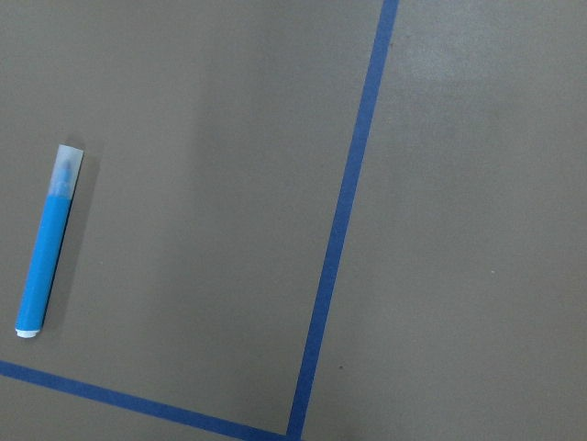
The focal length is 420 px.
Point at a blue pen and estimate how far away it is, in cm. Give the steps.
Pixel: (68, 161)
Edge pixels: (26, 337), (71, 147)
Apparent size = √((71 - 26)² + (337 - 147)²) = 195 px
True size ≈ 13.2 cm
Distance from the camera = focal length × true size / apparent size = 420 × 13.2 / 195 = 28.4 cm
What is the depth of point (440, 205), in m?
0.274
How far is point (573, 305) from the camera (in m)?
0.265
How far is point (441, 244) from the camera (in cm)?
27.4
